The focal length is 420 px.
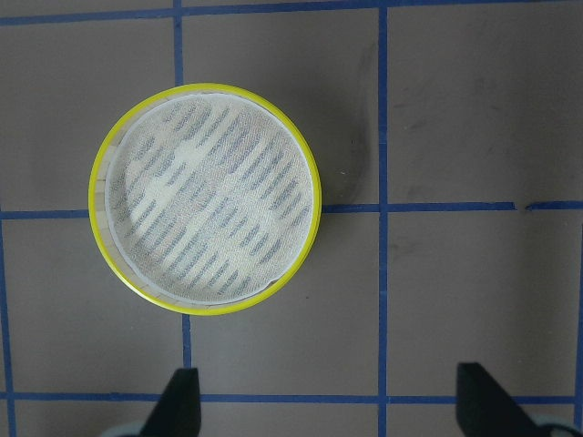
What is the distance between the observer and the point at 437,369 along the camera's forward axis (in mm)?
515

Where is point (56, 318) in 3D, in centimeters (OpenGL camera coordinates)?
(-30.7, -13.1, -53.7)

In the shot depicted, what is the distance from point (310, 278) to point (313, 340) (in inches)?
3.07

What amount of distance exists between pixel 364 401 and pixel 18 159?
20.72 inches

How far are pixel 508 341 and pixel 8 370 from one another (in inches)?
25.06

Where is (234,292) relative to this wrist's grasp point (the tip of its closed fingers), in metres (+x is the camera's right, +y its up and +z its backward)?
(-0.075, -0.019, -0.272)

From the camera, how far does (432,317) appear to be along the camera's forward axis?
511 millimetres

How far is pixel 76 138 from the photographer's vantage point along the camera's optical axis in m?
0.517

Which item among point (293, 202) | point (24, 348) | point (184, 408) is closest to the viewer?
point (184, 408)

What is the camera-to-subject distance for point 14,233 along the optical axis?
53.1 centimetres

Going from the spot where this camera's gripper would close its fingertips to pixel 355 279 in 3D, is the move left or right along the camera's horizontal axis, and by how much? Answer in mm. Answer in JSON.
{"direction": "right", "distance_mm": 61}

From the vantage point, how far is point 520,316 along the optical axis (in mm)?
505

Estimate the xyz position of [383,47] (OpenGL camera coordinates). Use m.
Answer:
(0.101, 0.195, -0.488)

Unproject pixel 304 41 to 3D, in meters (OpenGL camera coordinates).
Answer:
(0.009, 0.204, -0.492)

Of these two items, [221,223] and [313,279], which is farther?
[313,279]

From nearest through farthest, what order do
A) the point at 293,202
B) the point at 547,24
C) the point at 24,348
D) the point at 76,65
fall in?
the point at 293,202 → the point at 547,24 → the point at 76,65 → the point at 24,348

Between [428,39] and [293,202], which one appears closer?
[293,202]

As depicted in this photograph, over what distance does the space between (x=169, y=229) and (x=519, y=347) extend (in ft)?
1.417

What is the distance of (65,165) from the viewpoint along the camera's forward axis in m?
0.520

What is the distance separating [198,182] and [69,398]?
355 millimetres

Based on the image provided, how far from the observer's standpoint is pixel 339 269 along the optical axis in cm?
51.2

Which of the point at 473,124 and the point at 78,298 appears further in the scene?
the point at 78,298

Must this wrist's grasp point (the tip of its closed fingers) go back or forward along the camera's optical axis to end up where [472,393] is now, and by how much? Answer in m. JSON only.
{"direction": "back", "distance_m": 0.027}

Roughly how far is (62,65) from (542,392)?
2.327 feet

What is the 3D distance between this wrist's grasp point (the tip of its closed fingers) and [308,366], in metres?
0.386

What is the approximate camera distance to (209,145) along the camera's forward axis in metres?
0.421

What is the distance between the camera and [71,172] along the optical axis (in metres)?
0.521
